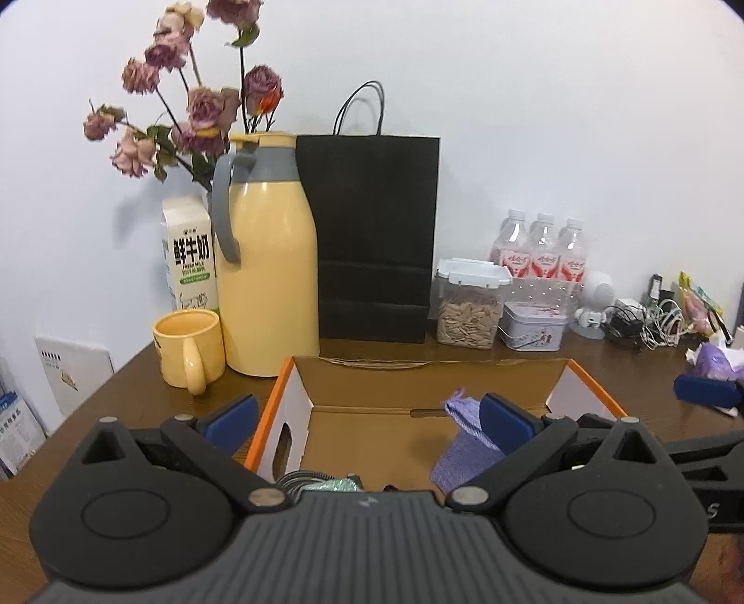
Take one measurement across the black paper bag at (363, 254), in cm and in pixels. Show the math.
True span ≈ 32.3 cm
Endpoints: (360, 338), (368, 135)
Span in pixels = √((368 - 360)² + (338 - 135)²) = 203 px
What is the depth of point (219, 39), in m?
0.49
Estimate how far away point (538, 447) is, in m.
0.08
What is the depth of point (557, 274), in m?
0.58
